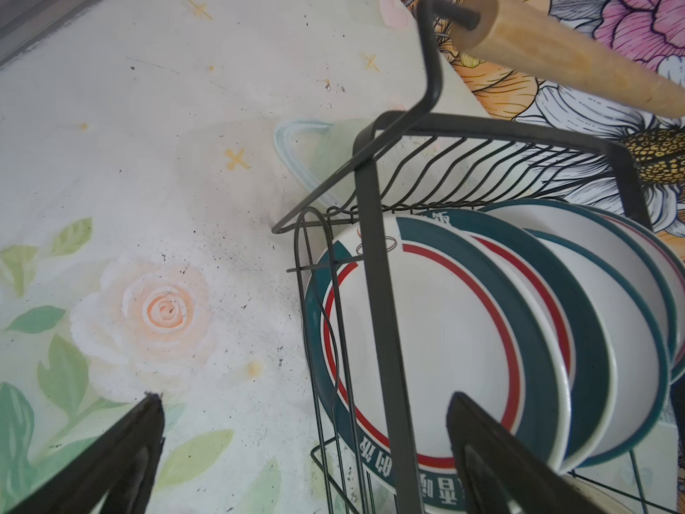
How much farther into the scene does the spot at pixel <238, 139> lie than the spot at pixel <14, 299>?
92 millimeters
What's the camera depth reading for the spot at pixel <552, 232>?
241 millimeters
How far is the spot at pixel <601, 213> from the spot at pixel <552, 232>?
39 millimeters
the depth at the spot at pixel <601, 213>?
245 millimeters
Give the depth of the spot at pixel <549, 305> relative to the camera.
214 millimeters
Estimate the camera's range to the spot at pixel <5, 26>.
186 millimeters
At what distance from the camera does the spot at pixel <620, 234> appear?
226 millimeters
